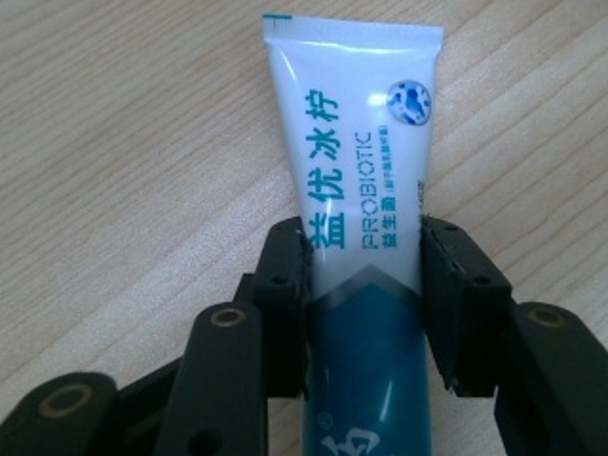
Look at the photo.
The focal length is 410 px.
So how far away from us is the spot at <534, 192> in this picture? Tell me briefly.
The camera is 0.111 m from the spot at <534, 192>.
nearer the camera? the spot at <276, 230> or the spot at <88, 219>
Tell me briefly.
It's the spot at <276, 230>.
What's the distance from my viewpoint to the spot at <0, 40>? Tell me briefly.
Somewhere near 0.123 m.
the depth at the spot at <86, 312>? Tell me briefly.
Looks like 0.119 m.
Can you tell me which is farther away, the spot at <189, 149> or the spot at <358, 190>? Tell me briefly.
Farther: the spot at <189, 149>
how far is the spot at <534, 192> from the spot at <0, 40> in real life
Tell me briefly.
About 0.159 m, straight-line.
